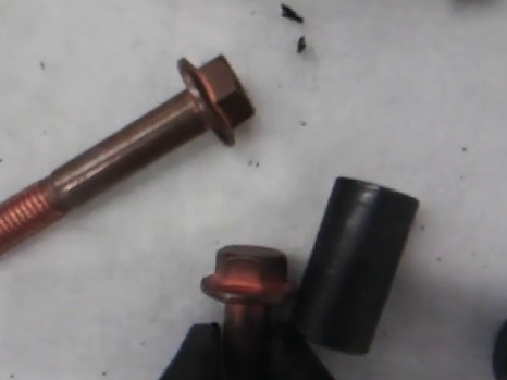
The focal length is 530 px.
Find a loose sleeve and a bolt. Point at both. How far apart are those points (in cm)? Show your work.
Loose sleeve: pixel (358, 266), depth: about 10.3 cm
Bolt: pixel (245, 283), depth: about 10.2 cm
Gap across the image: about 2.2 cm
Depth gap = 10.3 - 10.2 = 0.1 cm
Straight-line distance = sqrt(gap across the image^2 + depth gap^2) = sqrt(2.2^2 + 0.1^2) = 2.2 cm
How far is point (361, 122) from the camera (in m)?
0.116
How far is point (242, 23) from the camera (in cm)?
11.6
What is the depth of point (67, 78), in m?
0.118
